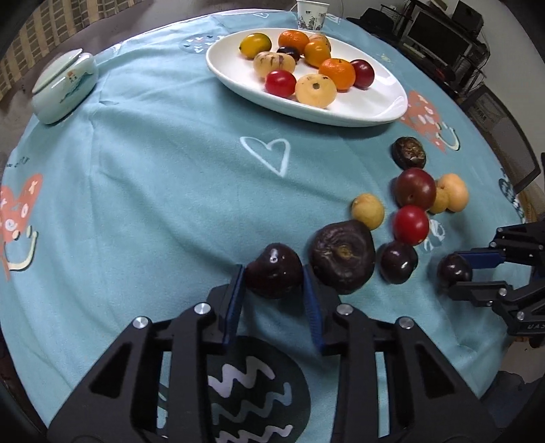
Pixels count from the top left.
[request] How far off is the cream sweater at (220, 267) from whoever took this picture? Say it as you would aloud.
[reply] not in frame
[request] Where in the image can you see a round table?
[reply] (170, 191)
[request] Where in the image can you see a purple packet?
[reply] can't see any purple packet
